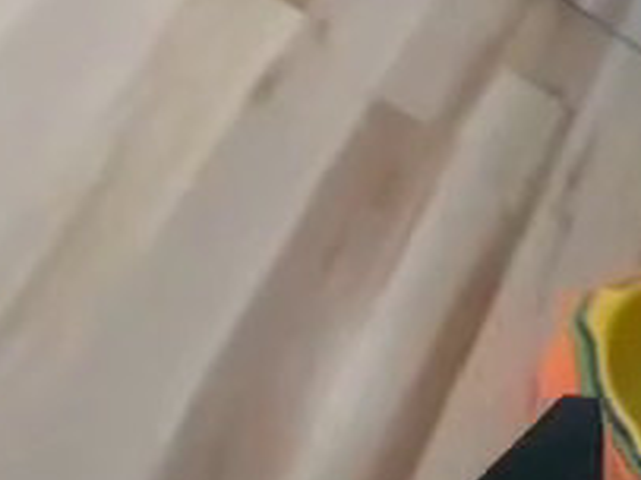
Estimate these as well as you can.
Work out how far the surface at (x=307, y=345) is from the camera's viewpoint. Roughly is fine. The surface at (x=307, y=345) sits about 41 cm away.
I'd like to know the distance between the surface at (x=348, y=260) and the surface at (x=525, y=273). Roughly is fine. The distance is about 8 cm.
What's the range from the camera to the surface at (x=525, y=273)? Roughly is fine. Around 44 cm.
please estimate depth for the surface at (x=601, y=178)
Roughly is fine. It's 47 cm away.
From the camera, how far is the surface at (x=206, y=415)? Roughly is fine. Approximately 40 cm.
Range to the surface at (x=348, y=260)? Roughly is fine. It's roughly 43 cm from the lens.
